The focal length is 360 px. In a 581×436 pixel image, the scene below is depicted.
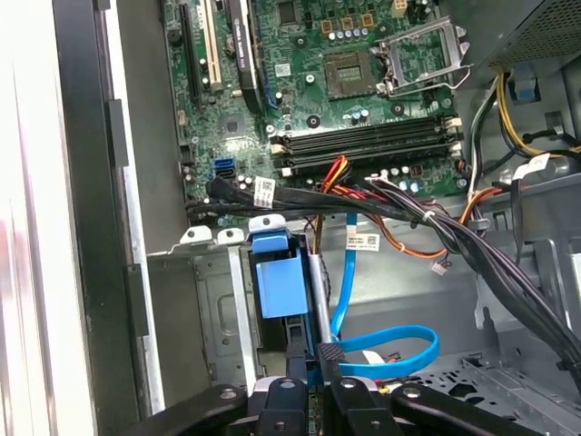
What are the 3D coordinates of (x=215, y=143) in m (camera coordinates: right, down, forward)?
(-0.064, -0.068, 0.316)

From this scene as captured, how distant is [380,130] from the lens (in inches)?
12.09

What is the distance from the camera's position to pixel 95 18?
164mm

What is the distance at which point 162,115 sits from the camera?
0.28 meters

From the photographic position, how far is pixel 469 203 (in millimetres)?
288

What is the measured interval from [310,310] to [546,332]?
0.13m

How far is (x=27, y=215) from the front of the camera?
33.5 centimetres

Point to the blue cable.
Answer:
(401, 370)

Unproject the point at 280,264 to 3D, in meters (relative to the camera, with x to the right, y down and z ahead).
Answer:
(-0.003, 0.020, 0.169)

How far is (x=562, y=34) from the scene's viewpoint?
9.93 inches

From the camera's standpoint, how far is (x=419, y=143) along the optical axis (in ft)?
0.99

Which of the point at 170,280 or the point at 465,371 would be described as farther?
the point at 465,371

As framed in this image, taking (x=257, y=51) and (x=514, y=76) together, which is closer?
(x=257, y=51)

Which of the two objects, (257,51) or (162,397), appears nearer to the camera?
(162,397)

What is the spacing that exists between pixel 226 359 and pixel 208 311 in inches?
1.77

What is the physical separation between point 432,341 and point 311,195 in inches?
4.39

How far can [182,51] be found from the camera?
1.060 ft

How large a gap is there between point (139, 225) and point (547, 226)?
0.23 metres
